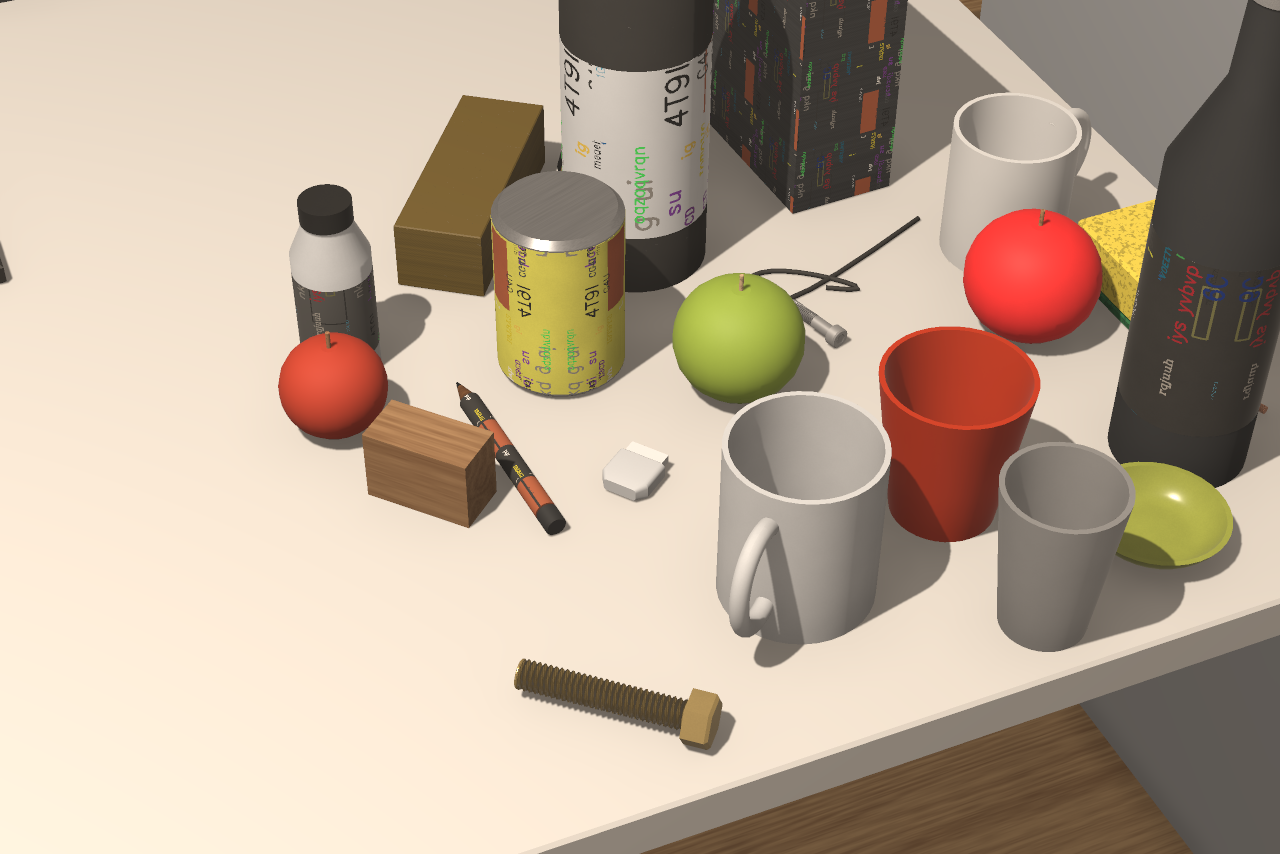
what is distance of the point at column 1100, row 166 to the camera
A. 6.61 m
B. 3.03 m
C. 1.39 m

C. 1.39 m

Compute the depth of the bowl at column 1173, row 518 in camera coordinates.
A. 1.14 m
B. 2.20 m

A. 1.14 m

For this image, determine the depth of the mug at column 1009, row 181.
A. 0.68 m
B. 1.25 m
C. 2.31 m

B. 1.25 m

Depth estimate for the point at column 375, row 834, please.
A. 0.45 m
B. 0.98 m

B. 0.98 m

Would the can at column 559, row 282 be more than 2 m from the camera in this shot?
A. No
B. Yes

A. No

